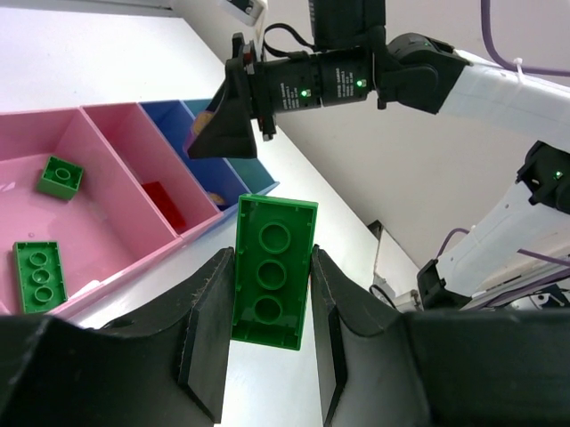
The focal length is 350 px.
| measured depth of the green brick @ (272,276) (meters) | 0.145 |
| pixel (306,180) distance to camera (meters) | 0.774 |
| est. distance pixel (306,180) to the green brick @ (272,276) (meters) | 0.639 |
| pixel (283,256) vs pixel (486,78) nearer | pixel (283,256) |
